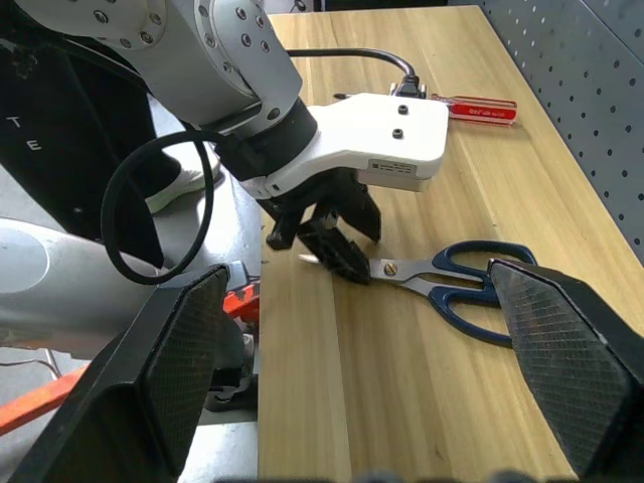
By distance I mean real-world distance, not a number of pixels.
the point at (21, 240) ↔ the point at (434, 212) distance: 299 mm
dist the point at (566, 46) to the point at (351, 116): 271 mm
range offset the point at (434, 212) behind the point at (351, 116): 109 mm
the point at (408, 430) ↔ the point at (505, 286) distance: 166 mm
